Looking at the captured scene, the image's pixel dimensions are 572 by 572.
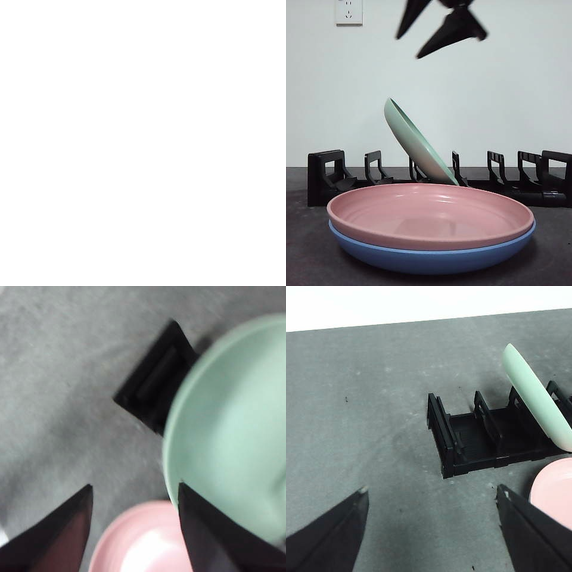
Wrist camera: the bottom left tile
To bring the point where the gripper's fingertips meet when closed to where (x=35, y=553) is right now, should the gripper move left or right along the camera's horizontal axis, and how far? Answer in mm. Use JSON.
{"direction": "left", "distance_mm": 25}

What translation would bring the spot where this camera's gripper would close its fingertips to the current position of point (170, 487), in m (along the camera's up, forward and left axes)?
(-0.020, 0.101, -0.026)

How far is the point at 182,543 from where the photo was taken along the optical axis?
0.32m

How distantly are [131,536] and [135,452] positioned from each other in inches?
4.26

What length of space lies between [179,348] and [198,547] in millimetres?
266

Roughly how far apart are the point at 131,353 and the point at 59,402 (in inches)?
5.91

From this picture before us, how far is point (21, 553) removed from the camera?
0.231ft

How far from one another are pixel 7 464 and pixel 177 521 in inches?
12.68

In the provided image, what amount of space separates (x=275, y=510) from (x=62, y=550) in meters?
0.24

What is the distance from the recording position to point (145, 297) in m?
0.43

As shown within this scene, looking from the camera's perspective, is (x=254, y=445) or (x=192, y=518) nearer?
(x=192, y=518)

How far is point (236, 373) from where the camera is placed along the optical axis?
0.737 ft

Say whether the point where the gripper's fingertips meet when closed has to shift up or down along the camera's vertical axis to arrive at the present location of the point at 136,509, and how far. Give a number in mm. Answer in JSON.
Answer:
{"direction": "down", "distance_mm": 68}

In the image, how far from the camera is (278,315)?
1.125 ft

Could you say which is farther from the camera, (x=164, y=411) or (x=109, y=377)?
(x=109, y=377)

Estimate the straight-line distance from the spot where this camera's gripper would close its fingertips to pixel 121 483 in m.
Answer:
0.26

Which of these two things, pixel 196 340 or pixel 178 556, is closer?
pixel 178 556

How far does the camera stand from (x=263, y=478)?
266mm

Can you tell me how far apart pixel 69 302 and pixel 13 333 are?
14.2 centimetres

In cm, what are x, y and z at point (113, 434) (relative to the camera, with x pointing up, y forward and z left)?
(-0.8, 39.7, 4.4)

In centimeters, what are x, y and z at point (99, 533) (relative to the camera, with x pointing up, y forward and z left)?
(-14.4, 37.0, 6.0)

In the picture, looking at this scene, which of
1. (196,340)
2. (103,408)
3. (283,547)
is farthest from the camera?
(103,408)

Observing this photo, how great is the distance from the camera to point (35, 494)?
0.43 m

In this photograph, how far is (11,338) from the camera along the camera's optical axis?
0.55 meters

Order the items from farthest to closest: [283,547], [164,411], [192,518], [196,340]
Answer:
[196,340], [164,411], [283,547], [192,518]

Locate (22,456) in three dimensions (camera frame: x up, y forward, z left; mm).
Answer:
(-48, 460, 208)

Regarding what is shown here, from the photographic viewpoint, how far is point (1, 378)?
532mm
